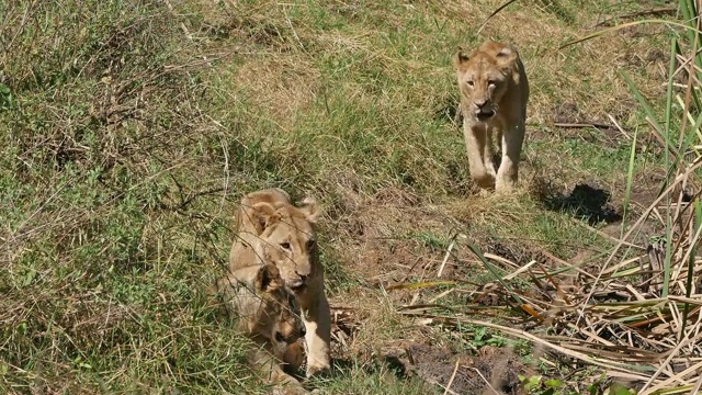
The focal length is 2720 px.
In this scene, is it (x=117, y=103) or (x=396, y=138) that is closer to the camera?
(x=117, y=103)

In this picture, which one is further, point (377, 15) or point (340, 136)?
point (377, 15)

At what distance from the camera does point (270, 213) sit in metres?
15.5

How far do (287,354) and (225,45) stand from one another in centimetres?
862

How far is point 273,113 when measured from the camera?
2160 centimetres

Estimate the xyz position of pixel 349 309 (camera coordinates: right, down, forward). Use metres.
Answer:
(-0.01, 0.71, 17.13)

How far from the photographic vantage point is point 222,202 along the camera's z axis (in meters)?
14.9

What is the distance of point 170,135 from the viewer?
52.5 feet

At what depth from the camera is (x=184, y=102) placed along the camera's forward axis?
1646 cm

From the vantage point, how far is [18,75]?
1655cm

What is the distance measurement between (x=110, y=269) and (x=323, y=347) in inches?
65.6

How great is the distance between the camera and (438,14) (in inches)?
1106

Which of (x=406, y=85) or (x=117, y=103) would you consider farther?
(x=406, y=85)

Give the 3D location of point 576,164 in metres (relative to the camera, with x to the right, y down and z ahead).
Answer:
(2.06, -0.31, 24.84)

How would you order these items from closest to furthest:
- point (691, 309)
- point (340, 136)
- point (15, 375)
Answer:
1. point (15, 375)
2. point (691, 309)
3. point (340, 136)

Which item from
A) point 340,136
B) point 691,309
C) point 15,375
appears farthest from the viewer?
point 340,136

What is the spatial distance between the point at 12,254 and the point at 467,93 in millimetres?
10317

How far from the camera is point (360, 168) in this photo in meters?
21.3

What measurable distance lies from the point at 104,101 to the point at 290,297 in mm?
2018

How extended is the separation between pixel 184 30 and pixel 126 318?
7451mm

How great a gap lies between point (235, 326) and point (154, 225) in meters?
0.87

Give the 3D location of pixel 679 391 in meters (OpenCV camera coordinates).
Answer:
(1.62, 0.95, 13.38)

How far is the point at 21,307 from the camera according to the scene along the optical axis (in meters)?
13.0
